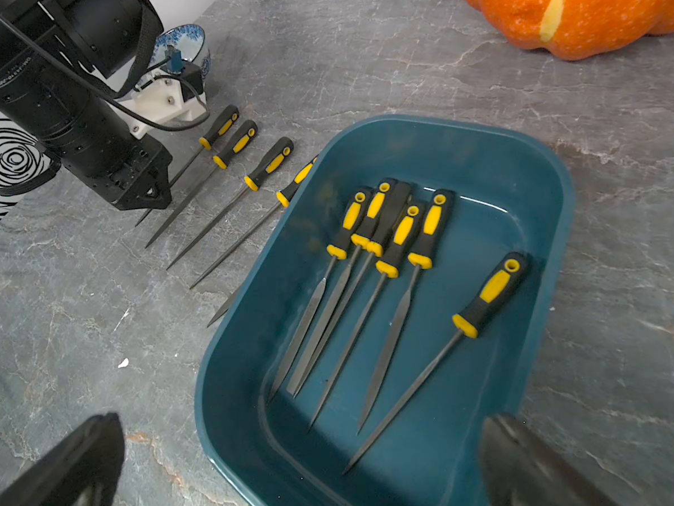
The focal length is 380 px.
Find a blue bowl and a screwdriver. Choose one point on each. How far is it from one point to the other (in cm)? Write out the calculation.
Blue bowl: pixel (407, 504), depth ≈ 21.4 cm
Screwdriver: pixel (508, 273), depth ≈ 24.2 cm
Gap across the image ≈ 13.9 cm
Depth gap = 24.2 - 21.4 = 2.8 cm
Total distance = √(gap across the image² + depth gap²) = √(13.9² + 2.8²) = 14.2 cm
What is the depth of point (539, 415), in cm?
21.6
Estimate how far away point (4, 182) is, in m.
0.594
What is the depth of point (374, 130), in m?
0.293
